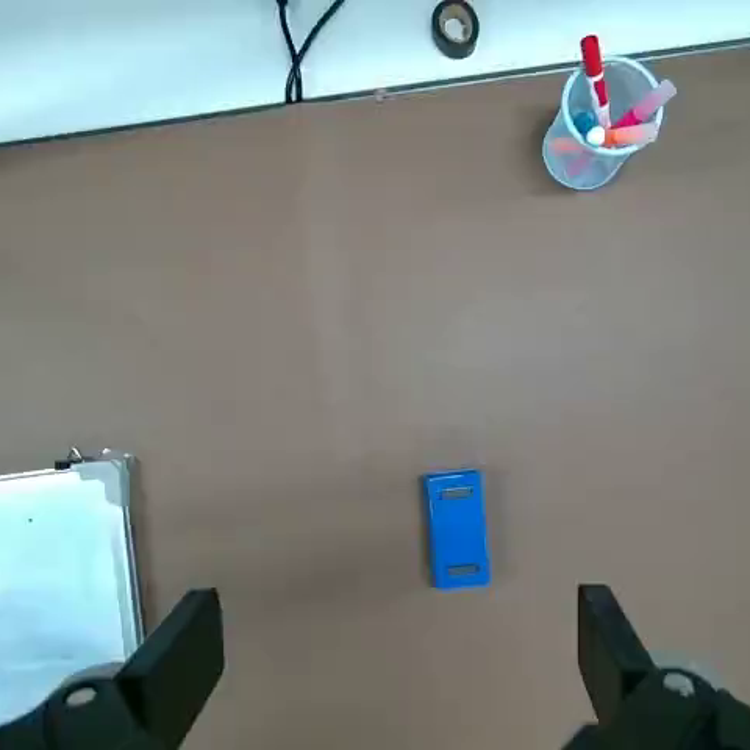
Test item: indicate whether the blue eraser at 455,499 is located left or right of the gripper. right
If I'm looking through this camera, how far away is the blue eraser at 455,499? roughly 56.8 cm
